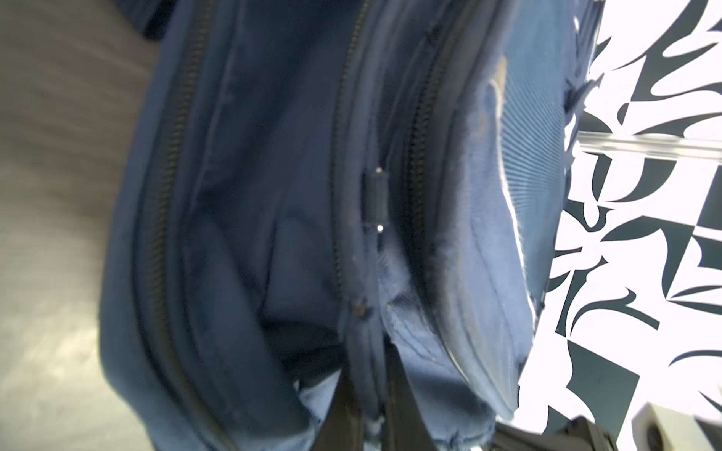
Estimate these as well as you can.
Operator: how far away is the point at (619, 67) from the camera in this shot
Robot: about 0.429m
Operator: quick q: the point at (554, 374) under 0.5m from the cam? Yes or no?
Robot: no
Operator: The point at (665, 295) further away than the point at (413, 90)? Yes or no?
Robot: yes
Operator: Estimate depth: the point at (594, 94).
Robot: about 0.512m
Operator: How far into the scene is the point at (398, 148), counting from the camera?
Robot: about 0.063m
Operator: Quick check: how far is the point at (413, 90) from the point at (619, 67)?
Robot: about 0.624m
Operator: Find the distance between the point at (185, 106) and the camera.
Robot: about 0.077m
